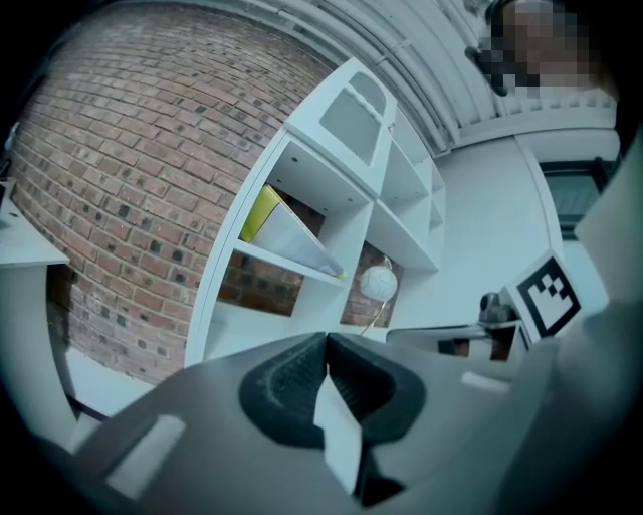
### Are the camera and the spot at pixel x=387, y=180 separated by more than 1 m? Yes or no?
no

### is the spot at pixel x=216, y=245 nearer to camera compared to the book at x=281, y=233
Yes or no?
yes

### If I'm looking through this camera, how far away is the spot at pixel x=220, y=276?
I'd say 0.214 m.

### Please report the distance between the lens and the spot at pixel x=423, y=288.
Somewhere near 0.846 m.

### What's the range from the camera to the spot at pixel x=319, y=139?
0.286 m from the camera.

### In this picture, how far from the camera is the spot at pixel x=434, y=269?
Maybe 0.808 m.

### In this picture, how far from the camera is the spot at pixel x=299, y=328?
Depth: 0.450 m.

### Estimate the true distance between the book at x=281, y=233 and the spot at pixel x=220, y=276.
0.162 m or so.

